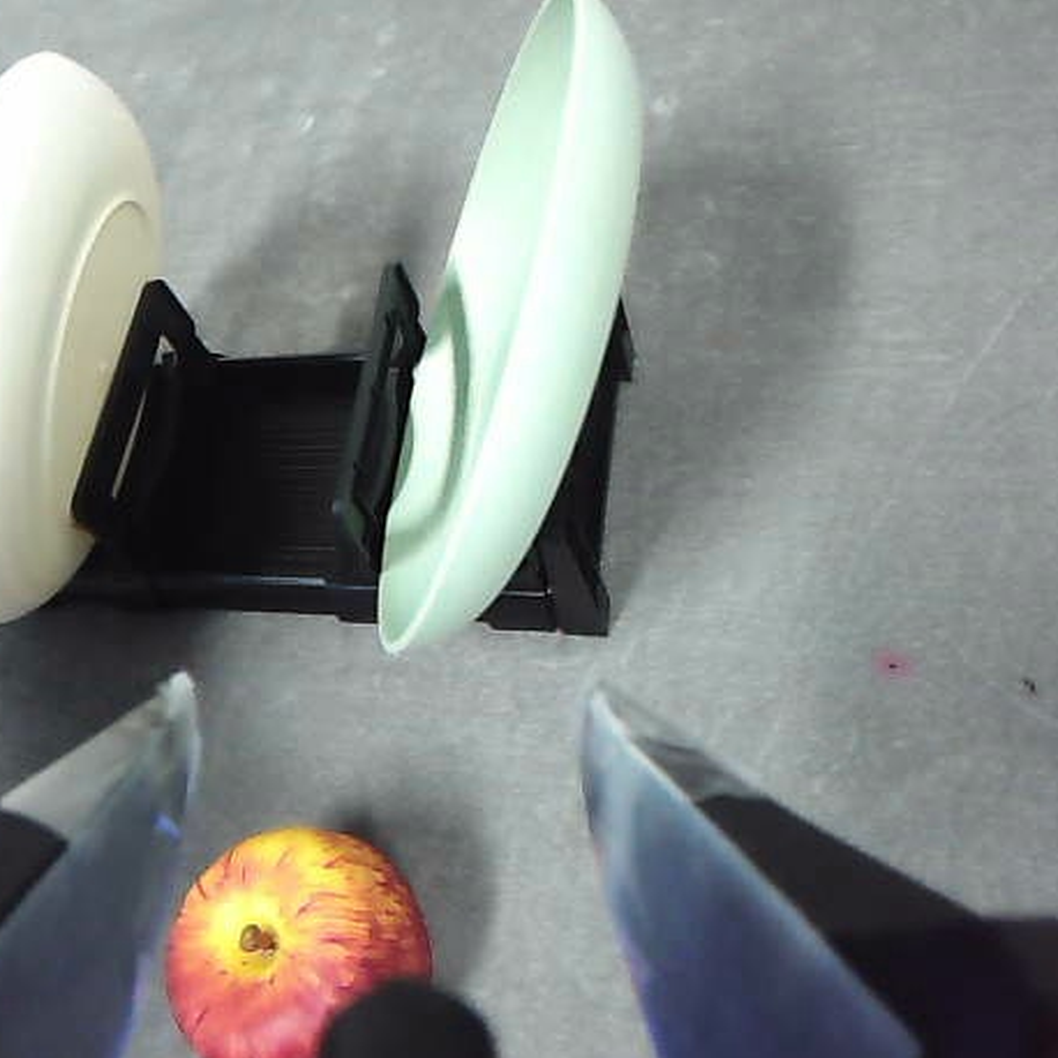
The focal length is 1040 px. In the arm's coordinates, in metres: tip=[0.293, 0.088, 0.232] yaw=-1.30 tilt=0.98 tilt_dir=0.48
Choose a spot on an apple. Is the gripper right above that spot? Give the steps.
Apple: at (303, 918)
Going straight down, the gripper lands at: (607, 992)
Offset right in the image: about -0.072 m
Offset up in the image: about 0.012 m
Image right, in the arm's axes = (cos(yaw), sin(yaw)) = (cos(-1.30), sin(-1.30)) = (0.267, -0.964)
Image up, in the arm's axes = (-sin(yaw), cos(yaw)) = (0.964, 0.267)
Move = offset right * image right + offset up * image up = -0.072 * (0.267, -0.964) + 0.012 * (0.964, 0.267) = (-0.008, 0.073) m
Target = tip + move = (0.293, 0.088) + (-0.008, 0.073) = (0.285, 0.161) m
Length of the move = sqrt((-0.008)^2 + 0.073^2) = 0.073 m
Lined up (within 0.02 m)? 0.073 >= 0.02, so no
